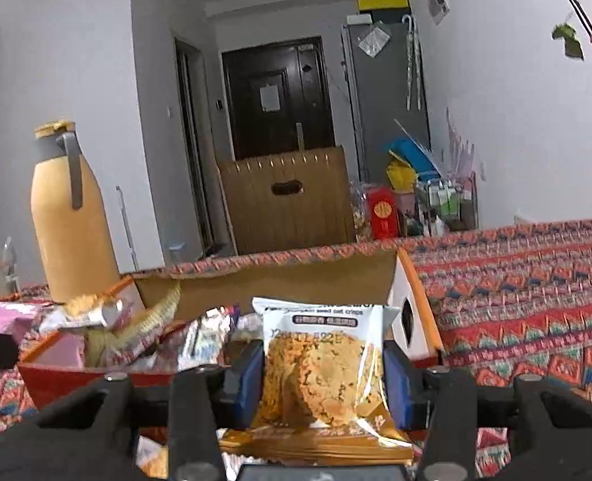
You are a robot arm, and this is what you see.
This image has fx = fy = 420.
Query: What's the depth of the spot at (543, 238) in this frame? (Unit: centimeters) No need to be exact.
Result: 62 cm
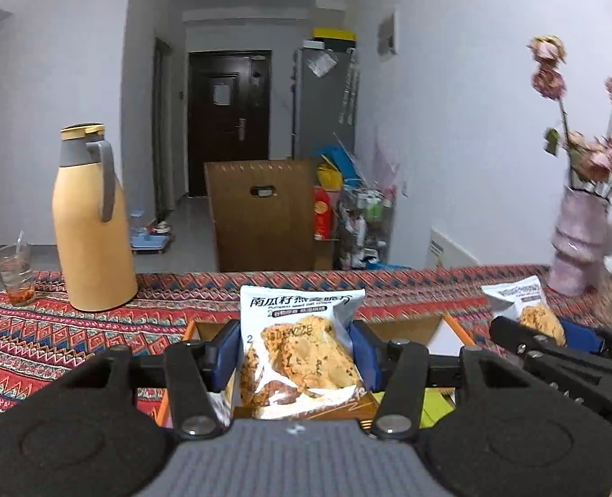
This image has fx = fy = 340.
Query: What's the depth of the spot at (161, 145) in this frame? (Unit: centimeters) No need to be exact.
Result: 342 cm
